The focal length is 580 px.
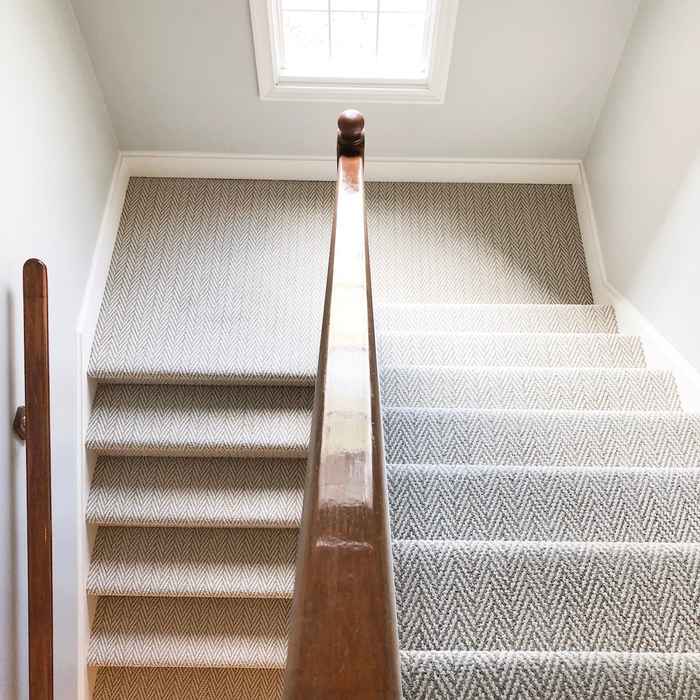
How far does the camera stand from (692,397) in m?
1.90

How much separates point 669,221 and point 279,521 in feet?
5.97

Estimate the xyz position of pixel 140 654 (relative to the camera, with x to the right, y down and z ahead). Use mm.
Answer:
(-814, 1187, 2254)

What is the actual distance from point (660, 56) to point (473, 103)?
81 centimetres

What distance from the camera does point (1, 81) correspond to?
178 cm

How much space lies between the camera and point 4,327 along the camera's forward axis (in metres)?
1.75

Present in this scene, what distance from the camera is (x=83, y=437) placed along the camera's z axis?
2.22 m

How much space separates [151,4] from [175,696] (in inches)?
112

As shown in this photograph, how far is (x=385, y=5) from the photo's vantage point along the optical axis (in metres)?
2.59

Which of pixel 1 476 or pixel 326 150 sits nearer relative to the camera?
pixel 1 476

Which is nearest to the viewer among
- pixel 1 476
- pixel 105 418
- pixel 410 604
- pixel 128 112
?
pixel 410 604

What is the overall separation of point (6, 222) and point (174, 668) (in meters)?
1.85

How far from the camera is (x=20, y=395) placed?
6.03 ft

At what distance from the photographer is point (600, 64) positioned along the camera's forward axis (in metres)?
2.60

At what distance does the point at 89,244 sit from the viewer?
244cm

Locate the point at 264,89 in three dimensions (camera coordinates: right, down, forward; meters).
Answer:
(-0.39, -1.20, 2.66)

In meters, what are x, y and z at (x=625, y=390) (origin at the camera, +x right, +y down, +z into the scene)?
(0.91, 0.13, 1.91)

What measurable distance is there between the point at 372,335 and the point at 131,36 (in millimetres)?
2310

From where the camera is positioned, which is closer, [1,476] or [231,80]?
[1,476]

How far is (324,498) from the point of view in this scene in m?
0.56

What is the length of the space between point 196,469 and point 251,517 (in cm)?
31

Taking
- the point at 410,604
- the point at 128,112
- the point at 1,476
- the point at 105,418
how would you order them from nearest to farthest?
the point at 410,604 < the point at 1,476 < the point at 105,418 < the point at 128,112

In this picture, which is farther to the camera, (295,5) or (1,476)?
(295,5)
